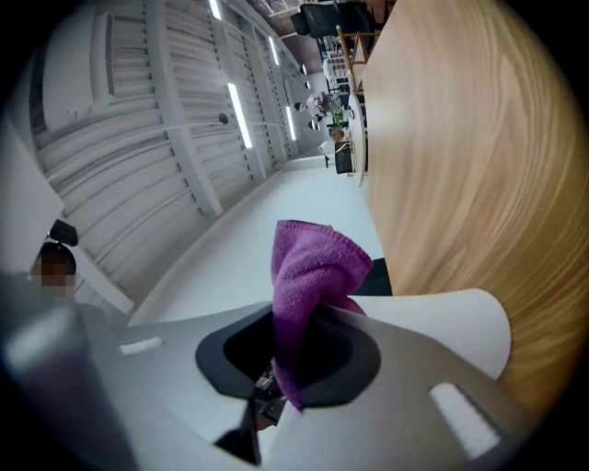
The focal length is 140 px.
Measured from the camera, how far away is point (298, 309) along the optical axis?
0.220 ft

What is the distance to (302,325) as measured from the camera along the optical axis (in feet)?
0.222

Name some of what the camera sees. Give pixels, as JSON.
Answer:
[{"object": "cloth", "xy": [308, 268]}]
